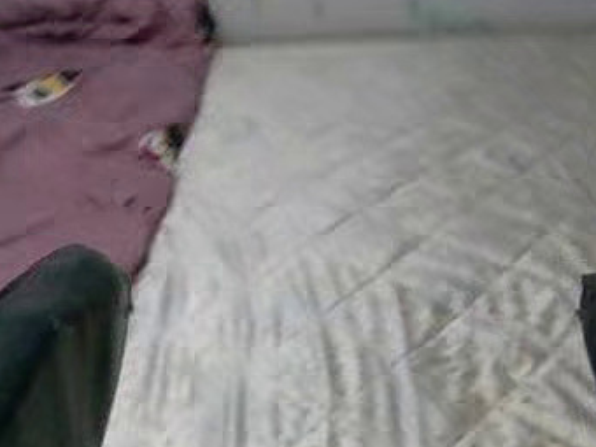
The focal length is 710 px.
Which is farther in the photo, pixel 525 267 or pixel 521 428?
pixel 525 267

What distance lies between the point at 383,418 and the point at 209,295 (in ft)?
0.77

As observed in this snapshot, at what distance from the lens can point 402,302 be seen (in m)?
0.70

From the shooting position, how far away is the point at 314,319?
684mm

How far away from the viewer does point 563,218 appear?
0.82m

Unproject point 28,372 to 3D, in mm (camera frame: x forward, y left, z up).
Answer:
(68, 26, -14)

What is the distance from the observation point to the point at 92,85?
3.818 ft

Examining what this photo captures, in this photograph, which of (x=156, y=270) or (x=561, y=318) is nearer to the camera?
(x=561, y=318)

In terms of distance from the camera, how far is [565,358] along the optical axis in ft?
2.04

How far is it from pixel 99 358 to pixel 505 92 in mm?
1163

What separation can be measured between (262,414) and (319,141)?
0.53 metres

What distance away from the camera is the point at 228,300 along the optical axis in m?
0.72

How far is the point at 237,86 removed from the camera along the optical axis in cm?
122.9

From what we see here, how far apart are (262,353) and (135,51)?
802mm

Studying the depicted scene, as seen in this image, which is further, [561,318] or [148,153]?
[148,153]

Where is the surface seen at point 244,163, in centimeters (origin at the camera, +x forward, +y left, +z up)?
(97.6, 7.2, 7.9)

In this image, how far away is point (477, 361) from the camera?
62.3cm

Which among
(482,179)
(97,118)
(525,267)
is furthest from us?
(97,118)

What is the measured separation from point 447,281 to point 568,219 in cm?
19.1

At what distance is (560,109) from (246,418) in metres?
0.76

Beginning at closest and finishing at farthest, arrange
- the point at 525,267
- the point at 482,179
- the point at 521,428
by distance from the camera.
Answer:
the point at 521,428
the point at 525,267
the point at 482,179

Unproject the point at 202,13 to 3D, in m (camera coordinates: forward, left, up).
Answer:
(1.316, 0.172, 0.378)

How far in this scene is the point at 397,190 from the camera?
89.5cm
